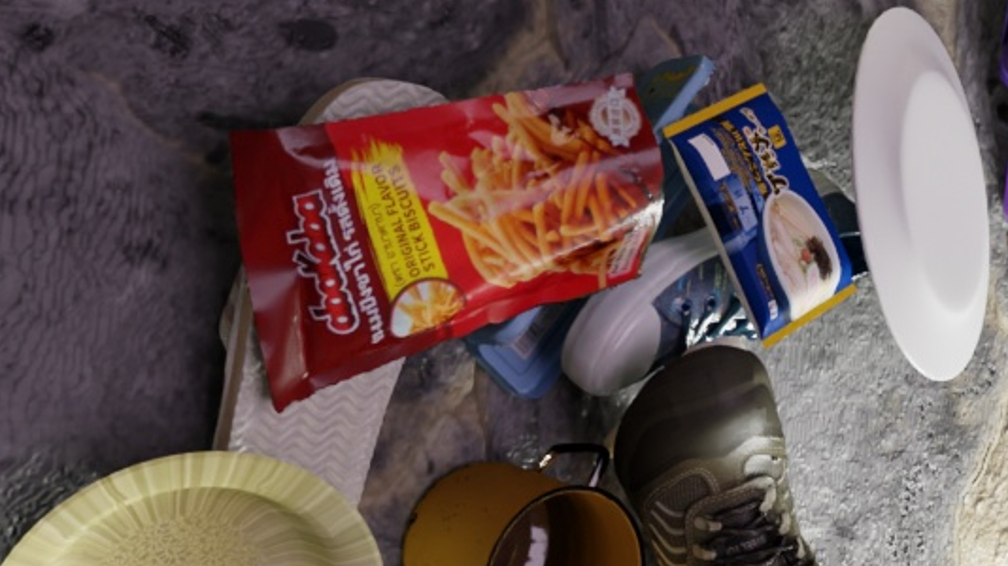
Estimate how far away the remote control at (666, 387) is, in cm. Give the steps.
Opposite edges: (611, 443), (755, 353)
Real size parallel to the image plane ≈ 9.8 cm
Apparent size = √((755 − 611)² + (443 − 353)²) = 170 px
Focal length ≈ 1730 px
Distance = focal length × real size ÷ apparent size = 1730 × 9.8 ÷ 170 = 99.7 cm
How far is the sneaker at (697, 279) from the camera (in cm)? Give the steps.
Opposite edges: (560, 366), (854, 229)
Real size parallel to the image plane ≈ 19.1 cm
Apparent size = √((854 − 560)² + (366 − 229)²) = 324 px
Distance = focal length × real size ÷ apparent size = 1730 × 19.1 ÷ 324 = 102.0 cm
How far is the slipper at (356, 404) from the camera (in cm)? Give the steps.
Opposite edges: (391, 79), (277, 460)
Real size parallel to the image plane ≈ 20.1 cm
Apparent size = √((391 − 277)² + (460 − 79)²) = 398 px
Distance = focal length × real size ÷ apparent size = 1730 × 20.1 ÷ 398 = 87.4 cm
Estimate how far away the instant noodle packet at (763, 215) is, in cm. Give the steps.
Opposite edges: (715, 102), (820, 315)
Real size parallel to the image plane ≈ 13.4 cm
Apparent size = √((820 − 715)² + (315 − 102)²) = 237 px
Distance = focal length × real size ÷ apparent size = 1730 × 13.4 ÷ 237 = 97.8 cm
